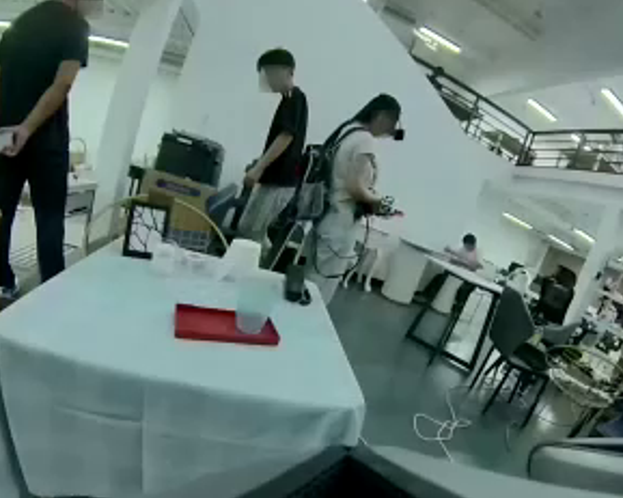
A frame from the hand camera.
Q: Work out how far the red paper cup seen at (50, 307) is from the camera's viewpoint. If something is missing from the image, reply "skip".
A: skip
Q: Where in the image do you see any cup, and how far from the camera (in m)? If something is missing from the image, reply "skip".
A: (253, 307), 0.62 meters
